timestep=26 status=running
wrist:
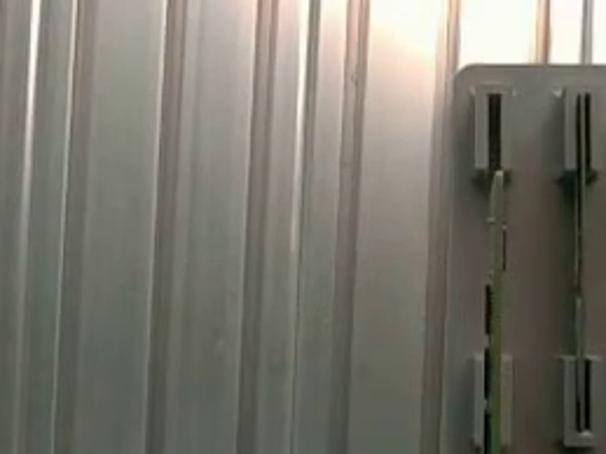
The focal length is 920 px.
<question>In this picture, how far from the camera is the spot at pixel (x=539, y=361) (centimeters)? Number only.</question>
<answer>37.5</answer>
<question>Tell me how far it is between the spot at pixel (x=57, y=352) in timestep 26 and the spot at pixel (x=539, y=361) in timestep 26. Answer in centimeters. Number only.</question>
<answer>20.8</answer>
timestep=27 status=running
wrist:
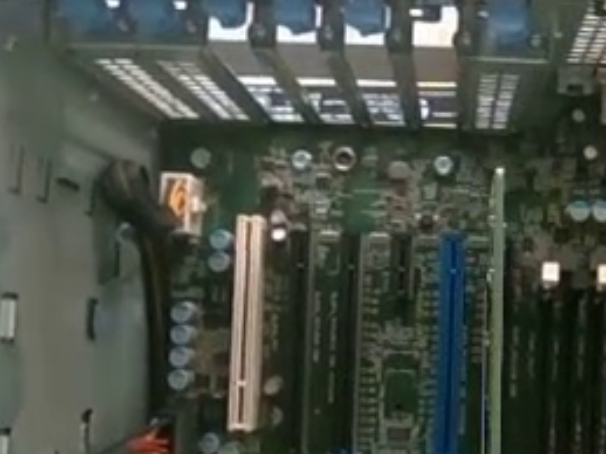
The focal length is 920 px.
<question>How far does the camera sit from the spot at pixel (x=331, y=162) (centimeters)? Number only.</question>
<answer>38.8</answer>
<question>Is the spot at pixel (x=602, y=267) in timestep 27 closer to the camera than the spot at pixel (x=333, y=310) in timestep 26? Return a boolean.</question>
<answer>true</answer>
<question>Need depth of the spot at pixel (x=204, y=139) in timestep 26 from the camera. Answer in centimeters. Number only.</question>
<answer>41.7</answer>
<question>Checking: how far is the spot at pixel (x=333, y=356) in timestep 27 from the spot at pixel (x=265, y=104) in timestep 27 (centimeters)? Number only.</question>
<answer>10.4</answer>
